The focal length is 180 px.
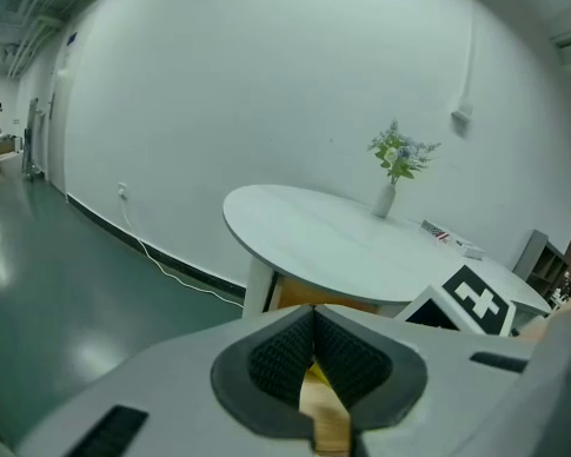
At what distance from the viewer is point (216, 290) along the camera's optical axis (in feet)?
3.554

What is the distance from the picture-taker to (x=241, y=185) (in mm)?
814

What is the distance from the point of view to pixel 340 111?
61.8 cm

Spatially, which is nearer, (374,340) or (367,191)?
(374,340)

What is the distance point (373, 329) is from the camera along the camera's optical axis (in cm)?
7.0

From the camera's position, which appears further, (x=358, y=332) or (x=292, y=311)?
(x=292, y=311)

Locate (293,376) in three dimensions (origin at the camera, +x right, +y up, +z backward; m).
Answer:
(0.002, -0.082, -0.084)

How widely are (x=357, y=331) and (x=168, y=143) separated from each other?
1.112 m

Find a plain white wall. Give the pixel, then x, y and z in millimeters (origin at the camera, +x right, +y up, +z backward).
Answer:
(283, 73), at (-29, 652, -606)

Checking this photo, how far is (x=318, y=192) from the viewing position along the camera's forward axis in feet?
2.241

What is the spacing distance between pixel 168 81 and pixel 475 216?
5.774 ft

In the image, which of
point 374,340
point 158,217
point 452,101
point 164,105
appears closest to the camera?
point 374,340

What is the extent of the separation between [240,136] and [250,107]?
0.131 metres

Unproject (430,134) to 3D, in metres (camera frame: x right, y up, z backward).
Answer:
(0.616, 0.407, -0.560)

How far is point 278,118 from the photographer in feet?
2.226

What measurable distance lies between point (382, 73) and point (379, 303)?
854 mm

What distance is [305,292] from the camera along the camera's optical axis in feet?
1.264

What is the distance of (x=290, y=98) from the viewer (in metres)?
0.639
